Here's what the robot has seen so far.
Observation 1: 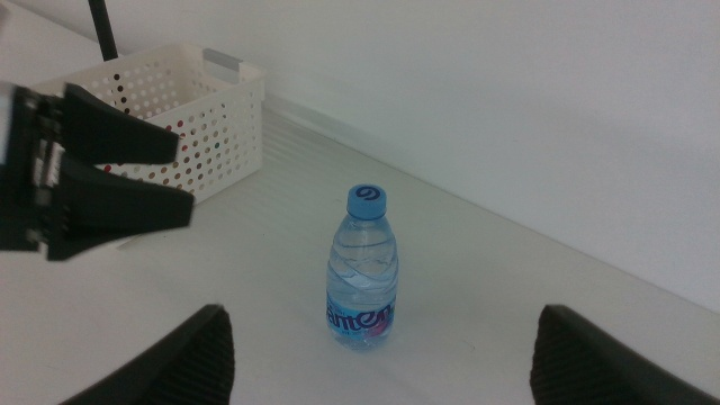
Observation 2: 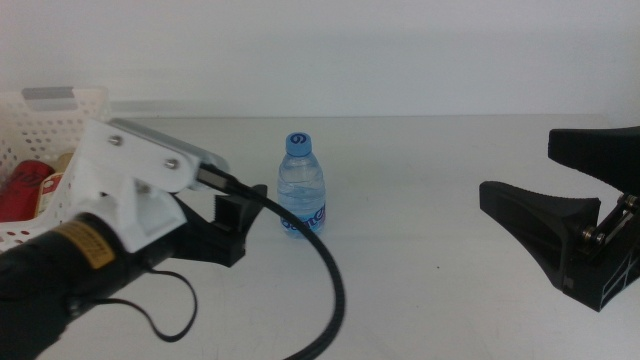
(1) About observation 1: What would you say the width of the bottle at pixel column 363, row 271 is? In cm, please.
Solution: That'd be about 6.1 cm.
